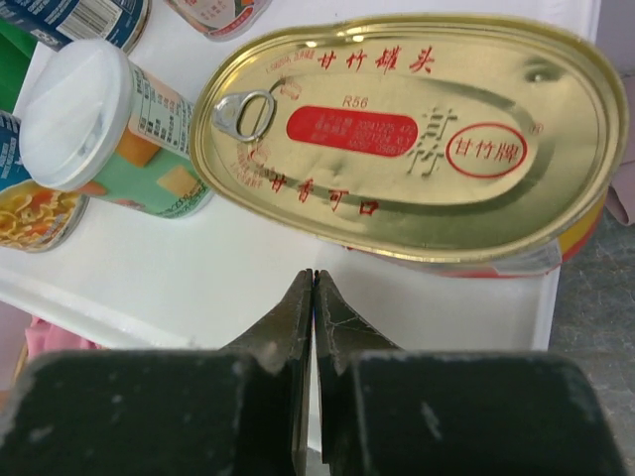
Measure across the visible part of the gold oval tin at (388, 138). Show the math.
Actual size: about 14.0 cm
Opposite edges: (192, 135), (624, 142)
Size in the image = sqrt((624 - 192)^2 + (142 - 135)^2) = 432 px
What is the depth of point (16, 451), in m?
0.029
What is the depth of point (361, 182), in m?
0.112
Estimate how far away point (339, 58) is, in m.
0.130
